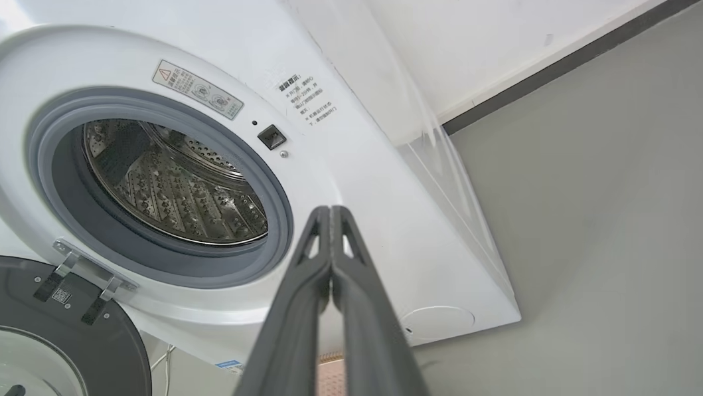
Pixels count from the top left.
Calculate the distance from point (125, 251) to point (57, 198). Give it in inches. approximately 5.0 inches
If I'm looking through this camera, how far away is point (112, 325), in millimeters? approximately 492 millimeters
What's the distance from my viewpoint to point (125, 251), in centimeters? approximately 49.1 centimeters
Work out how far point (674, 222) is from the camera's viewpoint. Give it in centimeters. approximately 50.2 centimeters
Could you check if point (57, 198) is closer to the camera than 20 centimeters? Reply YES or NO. NO
